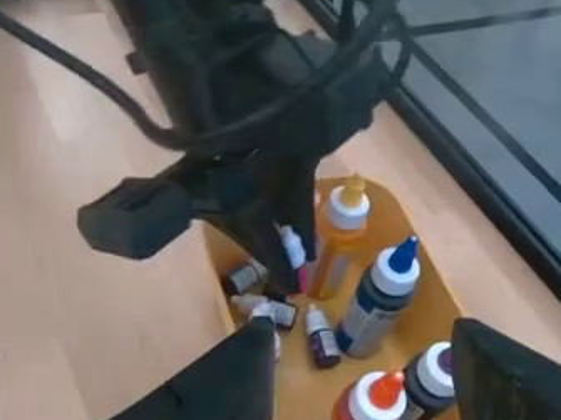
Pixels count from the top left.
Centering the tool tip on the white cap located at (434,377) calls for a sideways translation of 5.9 cm right.
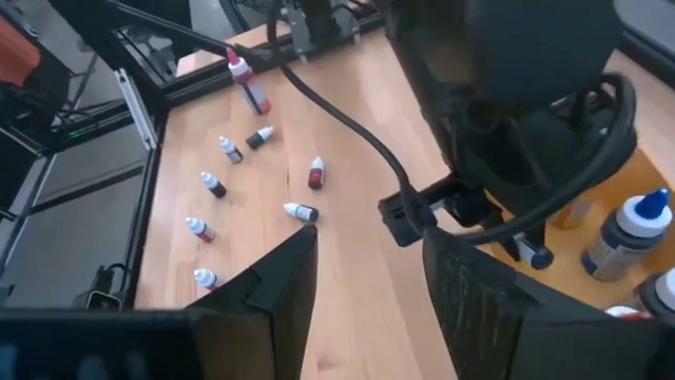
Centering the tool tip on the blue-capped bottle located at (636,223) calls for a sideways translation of 20.2 cm right.
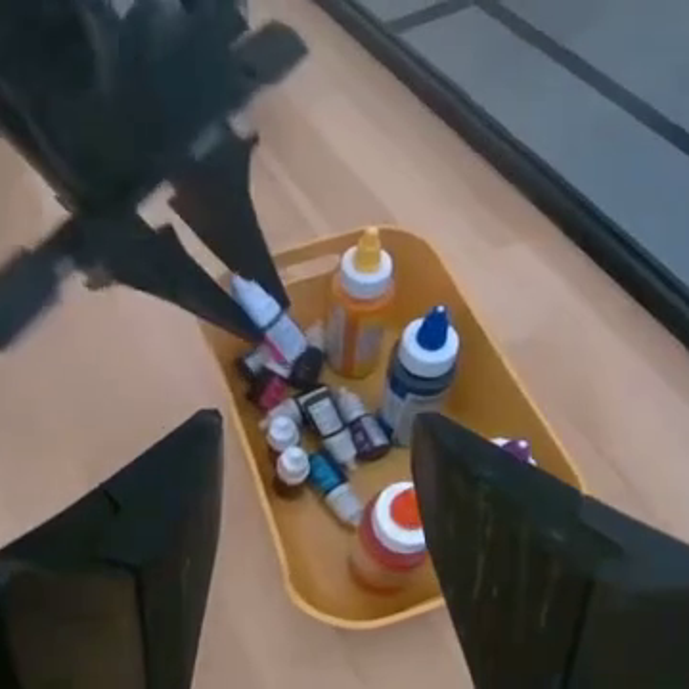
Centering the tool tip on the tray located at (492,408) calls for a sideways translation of 11.8 cm right.
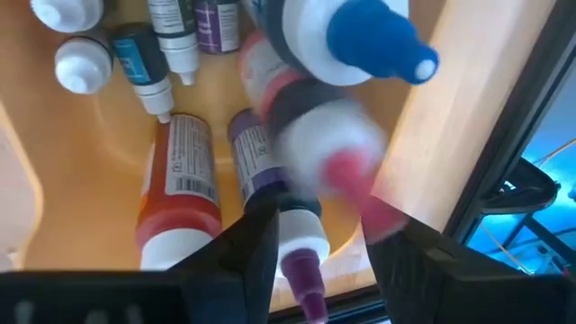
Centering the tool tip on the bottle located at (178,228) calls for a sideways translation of 5.0 cm left.
